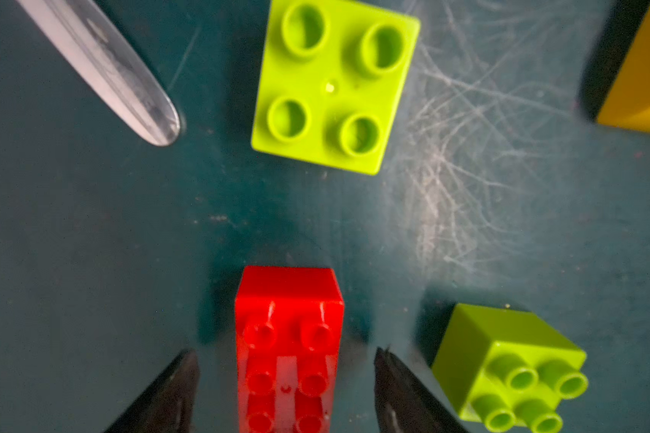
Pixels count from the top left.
Tell me the distance from the viewpoint to the long red studded plastic brick at (288, 367). I need it in centimeters. Return JSON.
=> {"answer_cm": 7.7}
How far is it from the fingertips to the lime green square studded brick at (335, 84), in centimeters? Return JSON.
=> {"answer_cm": 8.8}
Could you work out how far sideways the hand has to go to line up with the metal fork, in centimeters? Return JSON. Positive means right.
=> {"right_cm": -5.2}
In the image, to point at the metal fork, up or down for the end effector? Return JSON.
=> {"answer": "up"}
how far do I still have to push forward to be even with the metal fork
I need it in centimeters. Return JSON.
=> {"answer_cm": 1.9}
